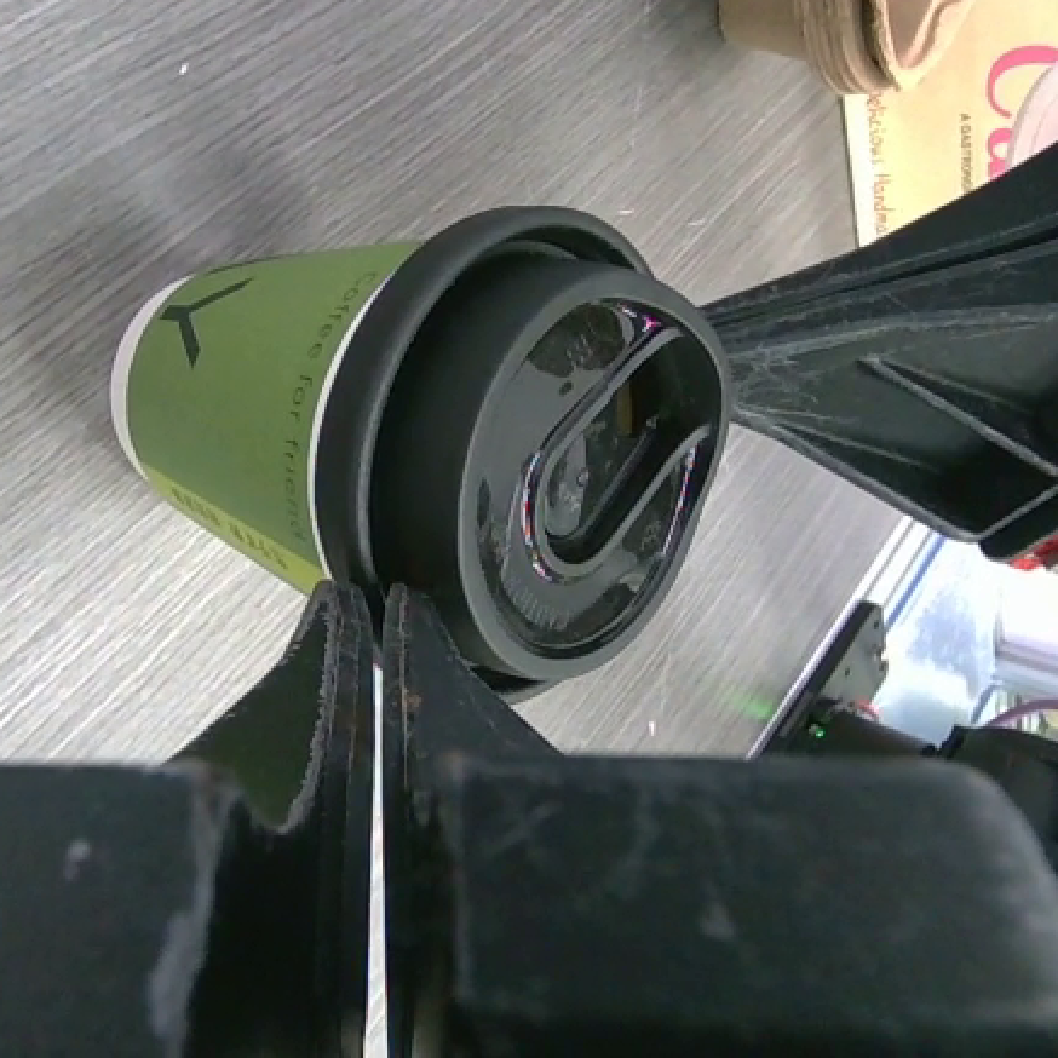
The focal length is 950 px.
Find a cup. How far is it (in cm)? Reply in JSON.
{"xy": [478, 415], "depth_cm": 13.5}
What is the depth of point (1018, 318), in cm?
16.4
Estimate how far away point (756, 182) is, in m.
0.403
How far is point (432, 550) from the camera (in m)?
0.140
